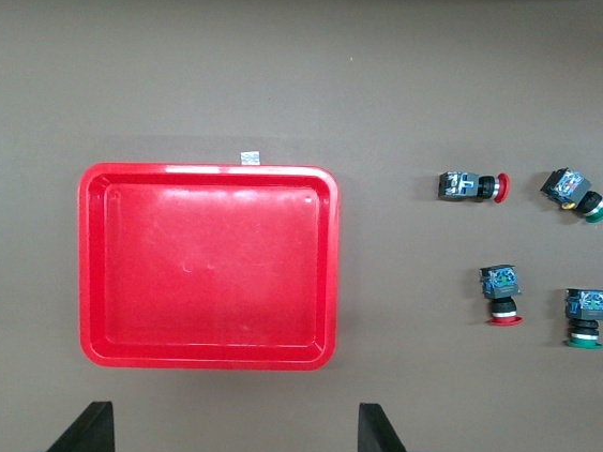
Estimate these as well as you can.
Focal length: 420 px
the red tray at (209, 261) how wide
Report lengths in m. About 0.330 meters across.
Depth to the red tray at (209, 261), please. Report lengths in m. Its depth is about 0.559 meters.
